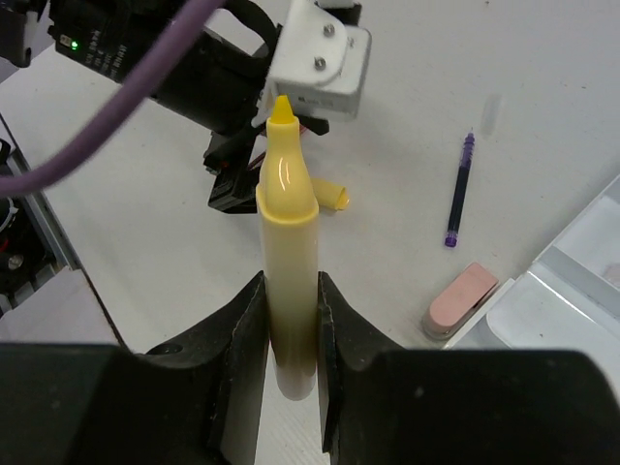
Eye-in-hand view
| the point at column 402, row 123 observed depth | 38.6 cm |
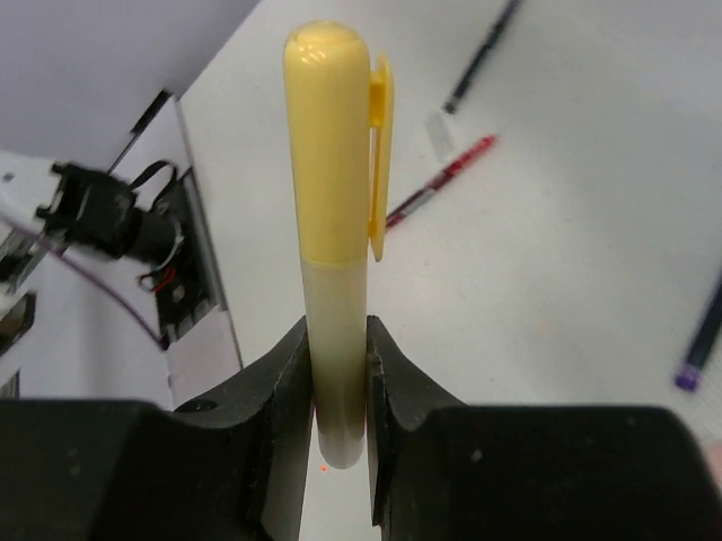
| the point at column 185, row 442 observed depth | 3.9 cm |
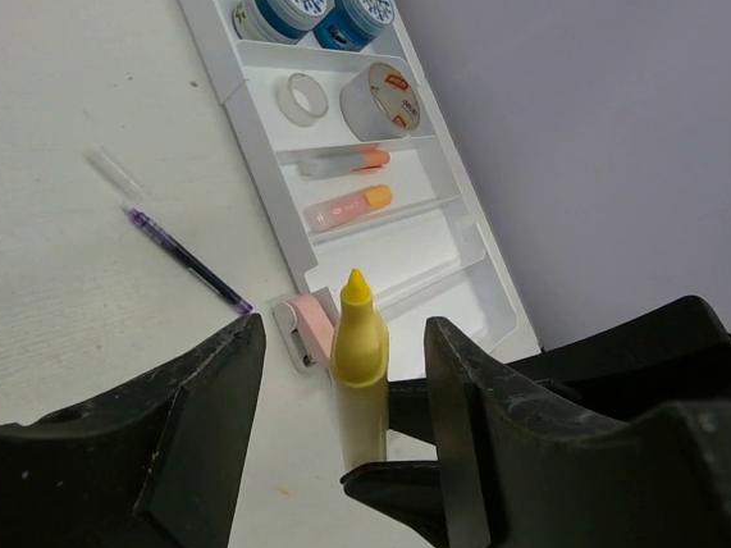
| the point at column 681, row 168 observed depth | 61.1 cm |
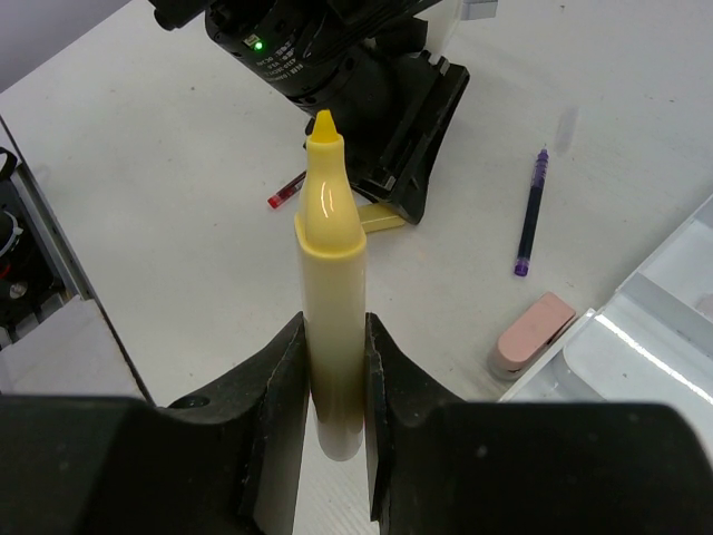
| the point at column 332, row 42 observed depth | 21.2 cm |
